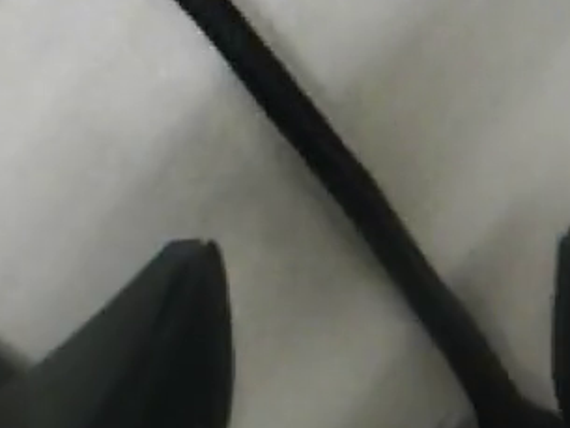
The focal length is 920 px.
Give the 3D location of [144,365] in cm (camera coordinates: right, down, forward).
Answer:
(-1.3, 1.4, 8.9)

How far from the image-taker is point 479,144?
0.140 m

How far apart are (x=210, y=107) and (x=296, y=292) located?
0.032 metres

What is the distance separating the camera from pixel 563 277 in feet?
0.372

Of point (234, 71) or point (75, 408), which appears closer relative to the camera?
point (75, 408)

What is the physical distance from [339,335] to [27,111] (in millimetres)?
59

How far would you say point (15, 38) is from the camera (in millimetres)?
140

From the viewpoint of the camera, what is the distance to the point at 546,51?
5.34 inches

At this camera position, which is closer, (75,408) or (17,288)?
(75,408)

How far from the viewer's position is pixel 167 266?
109 mm

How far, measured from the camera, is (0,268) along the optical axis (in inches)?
5.95

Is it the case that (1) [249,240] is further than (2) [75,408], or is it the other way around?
(1) [249,240]

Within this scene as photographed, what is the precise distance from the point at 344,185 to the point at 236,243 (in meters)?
0.020

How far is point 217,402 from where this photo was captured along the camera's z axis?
4.63 inches

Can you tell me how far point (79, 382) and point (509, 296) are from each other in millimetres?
82

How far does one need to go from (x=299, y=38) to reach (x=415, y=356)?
5.4cm

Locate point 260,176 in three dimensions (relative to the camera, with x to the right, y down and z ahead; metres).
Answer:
(-0.004, -0.006, 0.143)

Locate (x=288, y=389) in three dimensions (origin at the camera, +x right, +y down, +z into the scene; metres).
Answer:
(0.001, 0.028, 0.154)

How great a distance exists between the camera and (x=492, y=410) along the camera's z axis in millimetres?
150

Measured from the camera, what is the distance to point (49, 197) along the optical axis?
0.147 meters

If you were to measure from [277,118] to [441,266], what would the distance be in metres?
0.035
